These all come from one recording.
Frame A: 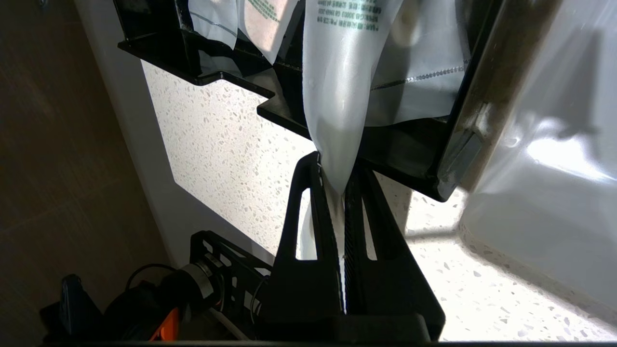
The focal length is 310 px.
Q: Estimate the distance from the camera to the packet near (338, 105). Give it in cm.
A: 9.9 centimeters
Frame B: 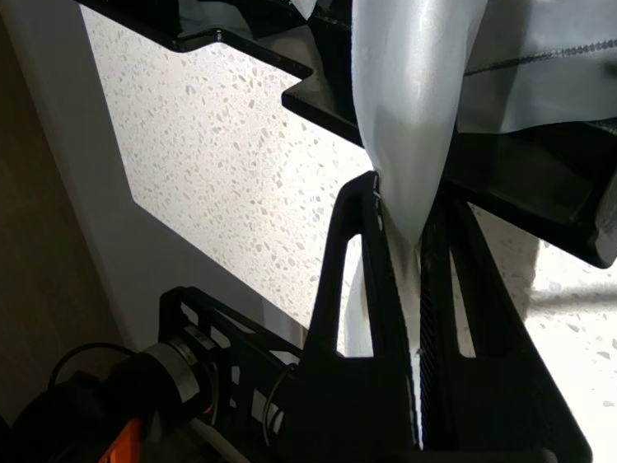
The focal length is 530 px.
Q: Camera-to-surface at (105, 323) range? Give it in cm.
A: 170.3 centimeters
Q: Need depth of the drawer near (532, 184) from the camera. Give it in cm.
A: 11.1 centimeters
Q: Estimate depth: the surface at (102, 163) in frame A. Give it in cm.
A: 123.2 centimeters
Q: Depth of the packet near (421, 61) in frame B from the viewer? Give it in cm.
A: 9.4 centimeters
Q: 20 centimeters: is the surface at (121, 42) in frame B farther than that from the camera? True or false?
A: true
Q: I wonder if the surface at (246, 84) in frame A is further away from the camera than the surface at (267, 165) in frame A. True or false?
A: false
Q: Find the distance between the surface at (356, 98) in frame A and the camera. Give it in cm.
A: 9.8 centimeters
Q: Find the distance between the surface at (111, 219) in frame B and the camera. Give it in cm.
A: 134.6 centimeters
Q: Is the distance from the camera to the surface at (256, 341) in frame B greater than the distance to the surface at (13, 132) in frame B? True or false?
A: false
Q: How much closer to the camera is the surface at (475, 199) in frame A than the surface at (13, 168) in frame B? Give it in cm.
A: 114.3 centimeters
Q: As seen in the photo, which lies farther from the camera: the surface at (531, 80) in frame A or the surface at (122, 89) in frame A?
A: the surface at (122, 89) in frame A
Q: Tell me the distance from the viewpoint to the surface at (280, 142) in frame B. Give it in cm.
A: 24.6 centimeters
